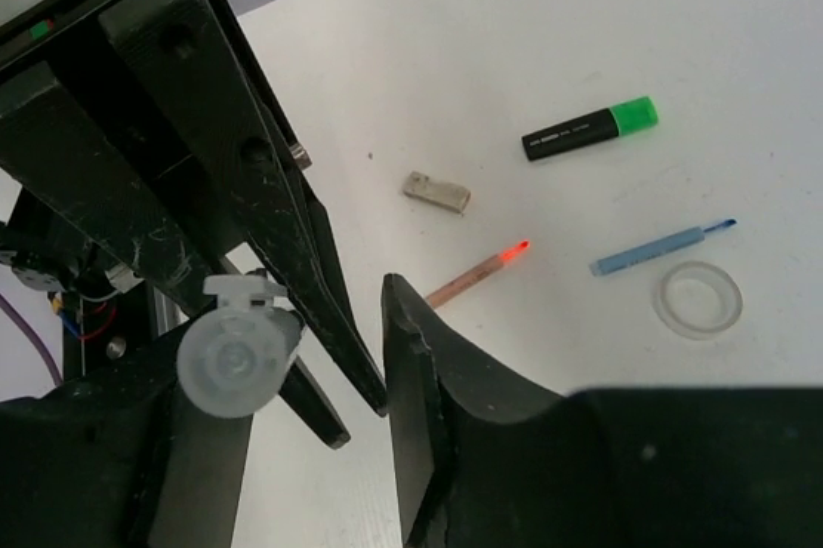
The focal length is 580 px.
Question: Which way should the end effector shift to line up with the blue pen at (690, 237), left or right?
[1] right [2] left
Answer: 1

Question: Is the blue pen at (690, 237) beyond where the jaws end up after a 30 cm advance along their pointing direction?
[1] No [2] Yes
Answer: 1

